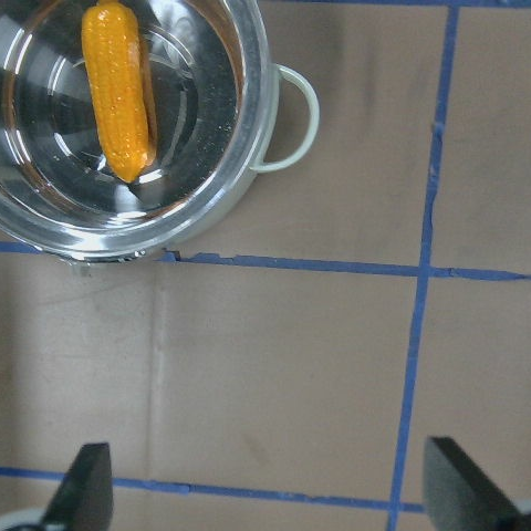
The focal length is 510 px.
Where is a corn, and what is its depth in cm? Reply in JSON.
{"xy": [114, 49], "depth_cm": 37.7}
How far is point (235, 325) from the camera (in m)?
0.492
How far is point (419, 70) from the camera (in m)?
0.447
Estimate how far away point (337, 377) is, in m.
0.491
